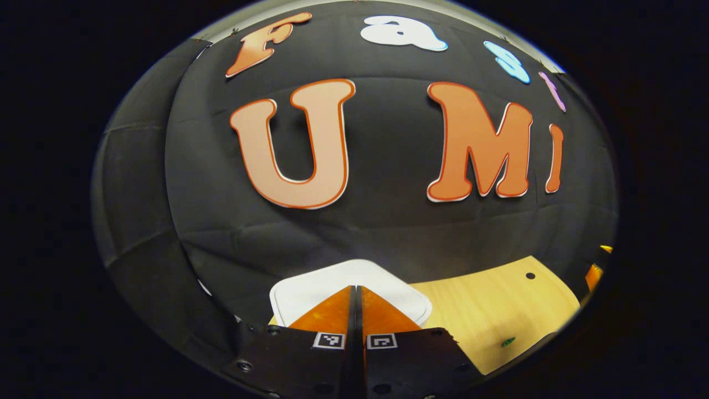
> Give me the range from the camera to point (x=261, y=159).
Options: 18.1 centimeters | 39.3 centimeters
39.3 centimeters
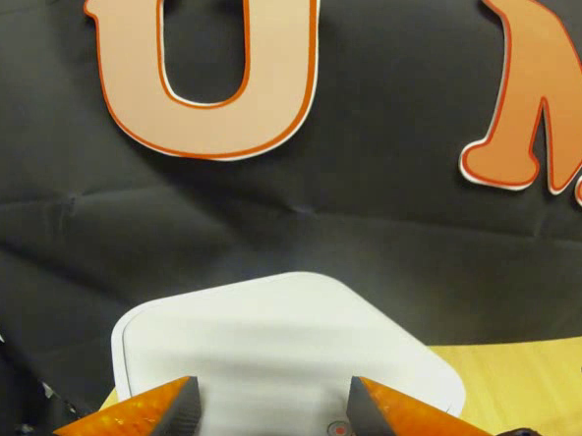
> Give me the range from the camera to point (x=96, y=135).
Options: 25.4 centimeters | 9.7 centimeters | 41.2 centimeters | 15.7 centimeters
25.4 centimeters
